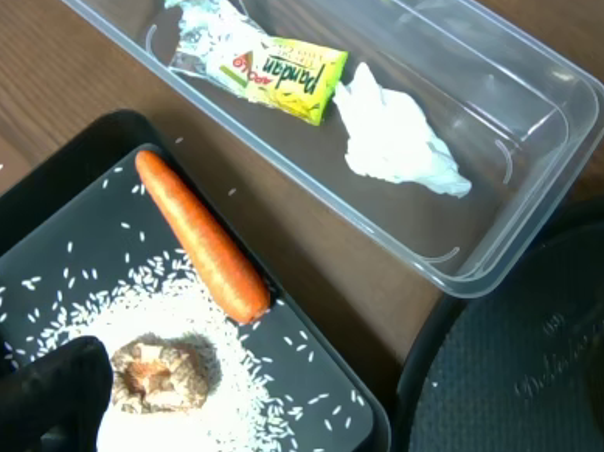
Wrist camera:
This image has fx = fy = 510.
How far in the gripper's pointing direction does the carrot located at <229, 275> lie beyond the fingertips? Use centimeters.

Close to 18.2 cm.

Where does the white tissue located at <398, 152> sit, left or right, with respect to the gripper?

Pretty sure it's right.

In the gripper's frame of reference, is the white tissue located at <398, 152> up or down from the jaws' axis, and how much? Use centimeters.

Shift 5.0 cm down.

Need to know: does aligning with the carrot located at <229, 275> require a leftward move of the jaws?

Yes.

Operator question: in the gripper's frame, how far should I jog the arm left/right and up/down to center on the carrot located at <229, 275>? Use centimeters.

Move the gripper 7.3 cm left and 11.6 cm down.

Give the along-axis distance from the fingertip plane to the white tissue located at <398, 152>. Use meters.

It's 0.220 m.

